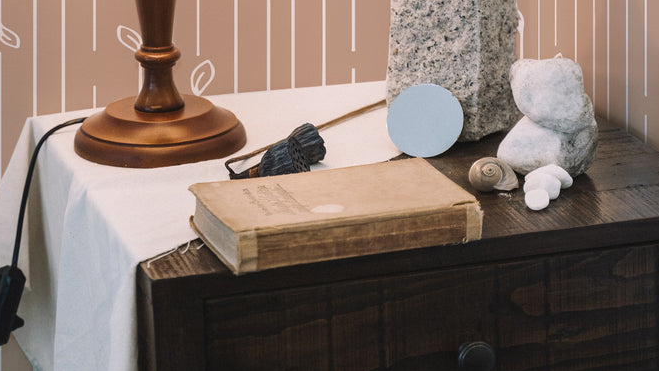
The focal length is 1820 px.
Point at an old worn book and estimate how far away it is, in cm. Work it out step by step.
Location: (331, 215)
Opposite edges: (192, 224), (478, 203)
Size in pixels = √((478 - 192)² + (224 - 203)²) = 287 px
True size ≈ 18.7 cm
Distance = focal length × true size / size in pixels = 1820 × 18.7 / 287 = 118.6 cm
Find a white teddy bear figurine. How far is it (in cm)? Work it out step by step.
Location: (550, 117)
Opposite edges: (547, 57), (552, 164)
Size in pixels = √((552 - 547)² + (164 - 57)²) = 107 px
True size ≈ 7.6 cm
Distance = focal length × true size / size in pixels = 1820 × 7.6 / 107 = 129.3 cm
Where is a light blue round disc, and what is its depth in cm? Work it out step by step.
Location: (425, 120)
Opposite edges: (389, 137), (460, 103)
Size in pixels = √((460 - 389)² + (137 - 103)²) = 79 px
True size ≈ 5.8 cm
Distance = focal length × true size / size in pixels = 1820 × 5.8 / 79 = 133.6 cm
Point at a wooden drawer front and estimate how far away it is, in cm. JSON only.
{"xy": [421, 336], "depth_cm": 122.0}
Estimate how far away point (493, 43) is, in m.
1.378
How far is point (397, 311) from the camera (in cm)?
121.3
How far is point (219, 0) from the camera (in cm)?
160.3
